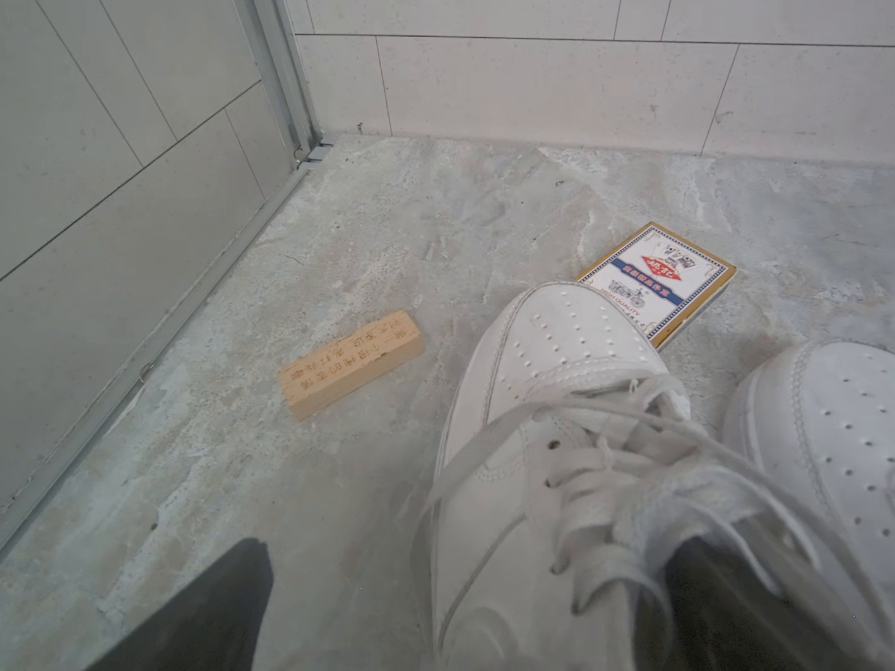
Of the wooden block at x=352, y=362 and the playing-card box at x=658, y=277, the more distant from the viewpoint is the playing-card box.
